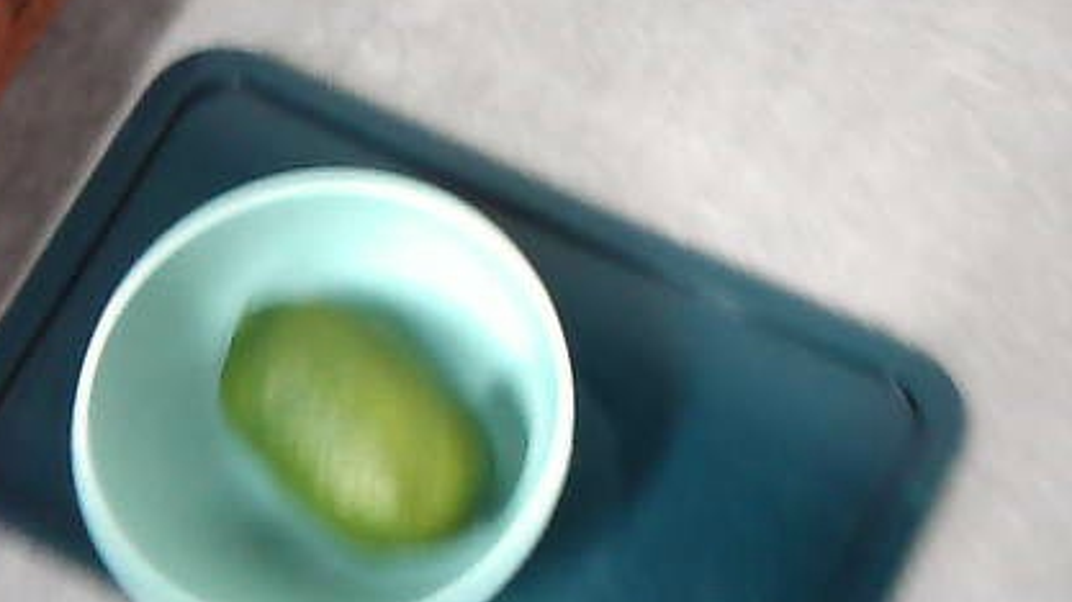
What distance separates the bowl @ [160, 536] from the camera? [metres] Approximately 0.284 metres.
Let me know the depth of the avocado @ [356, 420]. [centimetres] Approximately 28.1 centimetres.
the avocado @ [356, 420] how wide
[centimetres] Approximately 4.6 centimetres.
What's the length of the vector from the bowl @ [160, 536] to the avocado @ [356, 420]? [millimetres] Approximately 56 millimetres.
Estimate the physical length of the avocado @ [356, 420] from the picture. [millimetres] Approximately 79 millimetres.
